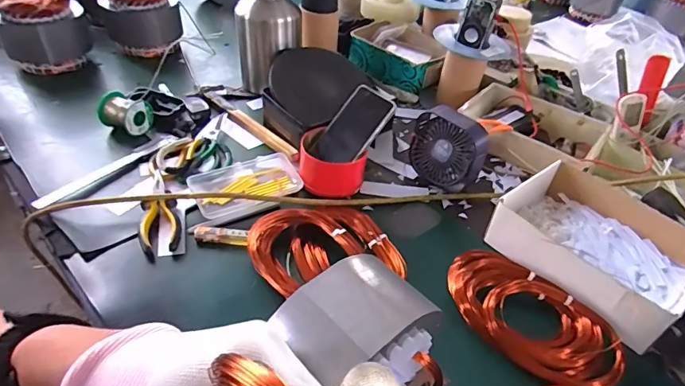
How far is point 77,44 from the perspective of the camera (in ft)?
3.719

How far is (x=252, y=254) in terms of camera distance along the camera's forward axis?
0.601m

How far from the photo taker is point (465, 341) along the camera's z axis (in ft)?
1.864

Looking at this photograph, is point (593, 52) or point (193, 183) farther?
point (593, 52)

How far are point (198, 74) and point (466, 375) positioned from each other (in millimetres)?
823

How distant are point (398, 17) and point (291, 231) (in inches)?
28.95

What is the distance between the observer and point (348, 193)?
70.2 cm

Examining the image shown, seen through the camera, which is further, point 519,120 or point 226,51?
point 226,51

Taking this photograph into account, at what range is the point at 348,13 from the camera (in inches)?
48.20

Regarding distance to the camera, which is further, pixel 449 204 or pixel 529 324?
pixel 449 204

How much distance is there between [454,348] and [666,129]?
0.567m

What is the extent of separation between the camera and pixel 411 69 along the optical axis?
94.1 cm

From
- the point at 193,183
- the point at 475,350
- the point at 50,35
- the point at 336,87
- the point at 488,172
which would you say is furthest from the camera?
the point at 50,35

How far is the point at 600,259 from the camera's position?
577mm

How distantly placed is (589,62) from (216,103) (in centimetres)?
78.9

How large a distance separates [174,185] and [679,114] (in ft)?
2.816

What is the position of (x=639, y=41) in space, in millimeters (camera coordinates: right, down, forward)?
(625, -317, 919)

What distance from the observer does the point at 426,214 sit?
68.2cm

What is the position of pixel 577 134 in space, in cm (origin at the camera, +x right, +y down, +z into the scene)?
(44.9, -11.0, 83.3)

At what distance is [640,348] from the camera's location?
1.675ft

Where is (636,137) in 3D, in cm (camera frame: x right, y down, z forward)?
(51.5, -9.7, 75.9)

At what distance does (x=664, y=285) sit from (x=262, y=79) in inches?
30.26

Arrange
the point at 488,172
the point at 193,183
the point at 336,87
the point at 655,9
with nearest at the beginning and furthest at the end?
the point at 193,183 < the point at 488,172 < the point at 336,87 < the point at 655,9
